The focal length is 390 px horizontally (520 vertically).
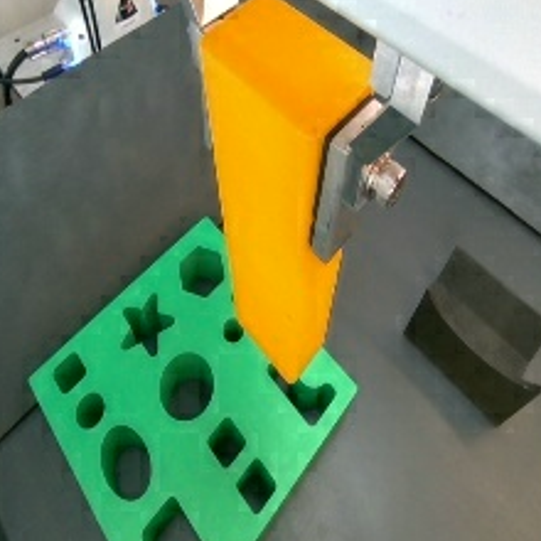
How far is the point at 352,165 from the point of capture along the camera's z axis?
112 mm

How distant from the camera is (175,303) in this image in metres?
0.412

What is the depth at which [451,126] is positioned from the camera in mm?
620

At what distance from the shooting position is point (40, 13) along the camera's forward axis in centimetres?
73.8

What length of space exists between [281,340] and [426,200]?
16.99 inches

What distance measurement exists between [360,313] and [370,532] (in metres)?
0.182

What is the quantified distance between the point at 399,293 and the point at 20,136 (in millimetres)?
449

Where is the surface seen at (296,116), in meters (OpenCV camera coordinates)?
(0.008, -0.034, 0.113)

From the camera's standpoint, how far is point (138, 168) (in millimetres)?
448

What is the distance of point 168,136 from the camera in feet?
1.526

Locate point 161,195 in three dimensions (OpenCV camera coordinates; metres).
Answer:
(-0.137, -0.070, 0.473)

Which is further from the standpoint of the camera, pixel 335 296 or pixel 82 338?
pixel 335 296

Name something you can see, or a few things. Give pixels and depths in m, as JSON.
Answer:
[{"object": "green board", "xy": [190, 424], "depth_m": 0.357}]

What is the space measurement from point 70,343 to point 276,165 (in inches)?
13.33

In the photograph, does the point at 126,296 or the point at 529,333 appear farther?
the point at 529,333

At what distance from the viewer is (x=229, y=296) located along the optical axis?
1.385ft

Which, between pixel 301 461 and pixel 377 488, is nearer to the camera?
pixel 301 461

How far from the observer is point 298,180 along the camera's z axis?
124 mm
